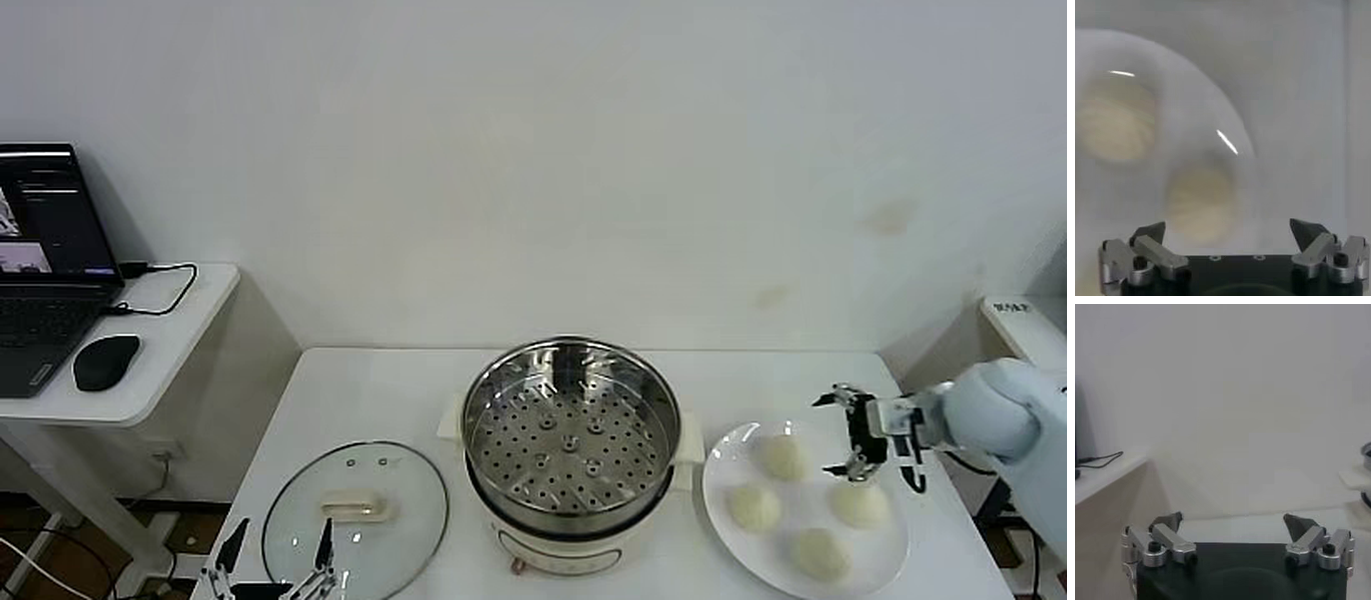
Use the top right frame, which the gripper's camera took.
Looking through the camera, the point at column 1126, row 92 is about 293 millimeters away.
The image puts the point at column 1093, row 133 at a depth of 278 millimeters.
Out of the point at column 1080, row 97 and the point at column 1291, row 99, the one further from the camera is the point at column 1291, row 99.
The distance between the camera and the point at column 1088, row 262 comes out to 267 millimeters.
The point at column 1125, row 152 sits 290 millimeters from the camera.
